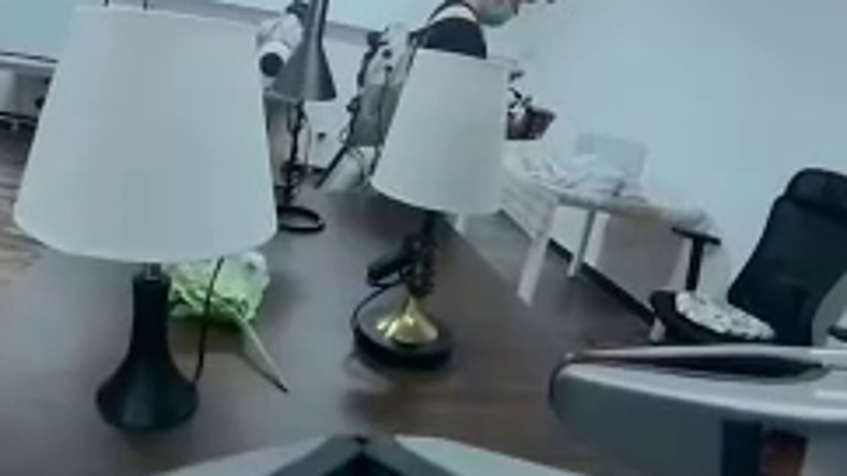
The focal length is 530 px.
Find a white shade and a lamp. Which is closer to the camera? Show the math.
White shade: at (442, 145), depth ≈ 55.8 cm
Lamp: at (148, 162), depth ≈ 34.3 cm
Comparison: 34.3 < 55.8
Answer: lamp
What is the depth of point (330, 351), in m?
0.63
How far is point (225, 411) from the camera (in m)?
0.48
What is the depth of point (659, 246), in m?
2.80
